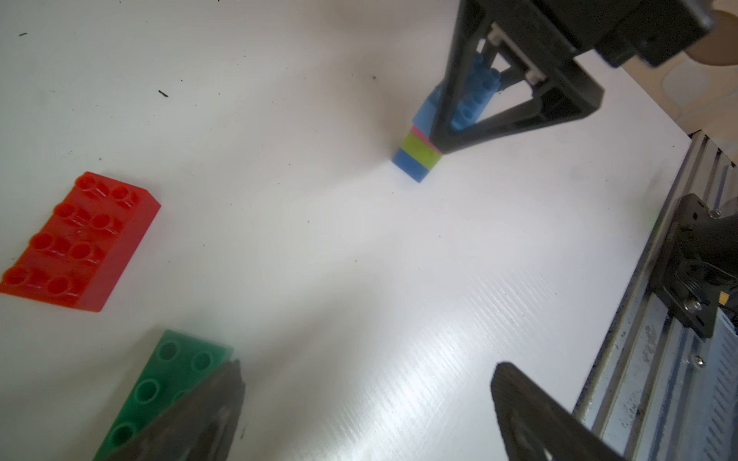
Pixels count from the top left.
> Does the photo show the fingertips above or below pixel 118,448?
The fingertips appear above pixel 118,448 in the photo.
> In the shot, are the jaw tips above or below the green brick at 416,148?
In the shot, the jaw tips are below the green brick at 416,148.
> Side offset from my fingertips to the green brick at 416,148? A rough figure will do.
Roughly 4 cm to the right.
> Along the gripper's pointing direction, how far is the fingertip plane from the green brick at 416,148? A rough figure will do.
15 cm forward.
